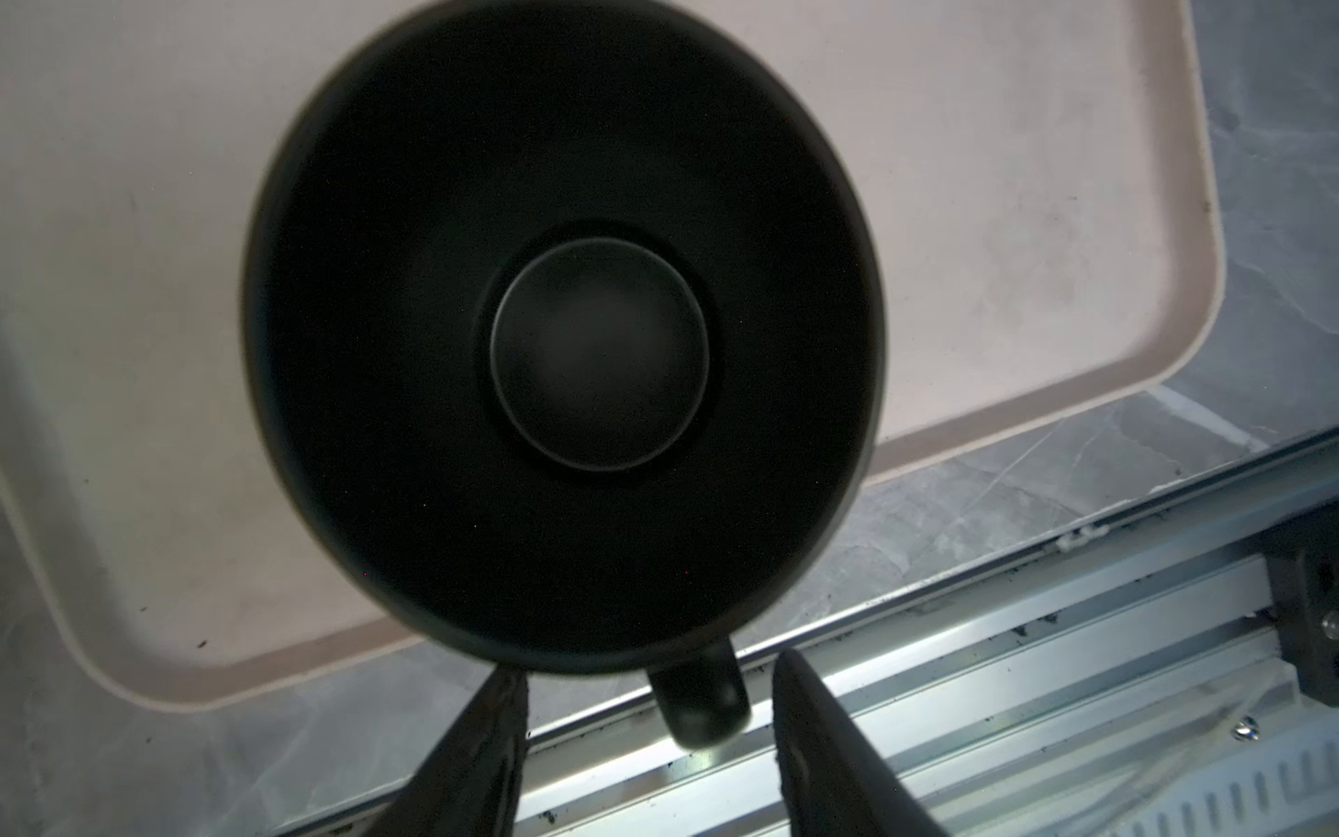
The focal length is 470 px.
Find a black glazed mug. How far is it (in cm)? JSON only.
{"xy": [653, 344], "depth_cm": 13.5}
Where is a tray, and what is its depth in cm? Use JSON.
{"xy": [1011, 120], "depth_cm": 15.7}
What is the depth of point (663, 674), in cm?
8.2
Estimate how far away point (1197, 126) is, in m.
0.152
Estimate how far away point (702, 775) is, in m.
0.177
